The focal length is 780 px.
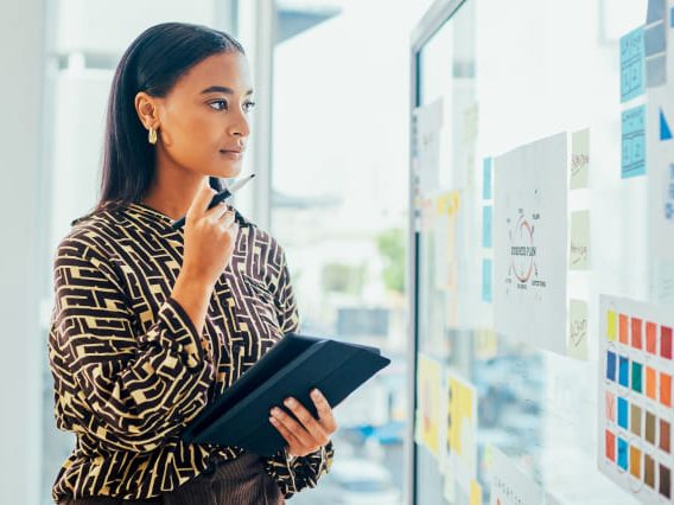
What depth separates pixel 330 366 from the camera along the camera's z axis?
1013mm

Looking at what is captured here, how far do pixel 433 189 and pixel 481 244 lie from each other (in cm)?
31

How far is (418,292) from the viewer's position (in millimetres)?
1687

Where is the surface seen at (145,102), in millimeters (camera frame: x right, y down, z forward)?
(-293, -229, 1193)

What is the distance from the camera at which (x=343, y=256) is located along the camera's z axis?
242 centimetres

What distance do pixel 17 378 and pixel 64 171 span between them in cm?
60

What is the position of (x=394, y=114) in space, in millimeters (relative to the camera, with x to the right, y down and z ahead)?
(172, -414, 2328)

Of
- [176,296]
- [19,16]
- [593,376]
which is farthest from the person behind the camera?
[19,16]

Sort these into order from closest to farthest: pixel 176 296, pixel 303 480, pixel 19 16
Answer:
pixel 176 296
pixel 303 480
pixel 19 16

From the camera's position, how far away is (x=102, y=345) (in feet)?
3.33

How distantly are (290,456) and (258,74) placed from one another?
4.35ft

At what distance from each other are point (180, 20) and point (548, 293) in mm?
1593

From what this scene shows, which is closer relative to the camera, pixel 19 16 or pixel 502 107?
pixel 502 107

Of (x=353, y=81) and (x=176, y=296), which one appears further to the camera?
(x=353, y=81)

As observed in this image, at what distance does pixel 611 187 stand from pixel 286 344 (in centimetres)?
42

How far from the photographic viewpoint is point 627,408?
2.51ft

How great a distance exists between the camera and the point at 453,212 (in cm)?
144

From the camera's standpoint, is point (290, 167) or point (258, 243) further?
point (290, 167)

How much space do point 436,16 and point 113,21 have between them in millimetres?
1136

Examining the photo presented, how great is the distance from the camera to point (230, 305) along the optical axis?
116 centimetres

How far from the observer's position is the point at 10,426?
2.05m

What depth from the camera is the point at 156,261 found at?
3.67ft

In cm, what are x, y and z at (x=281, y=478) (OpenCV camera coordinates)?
(-8, 35, 119)
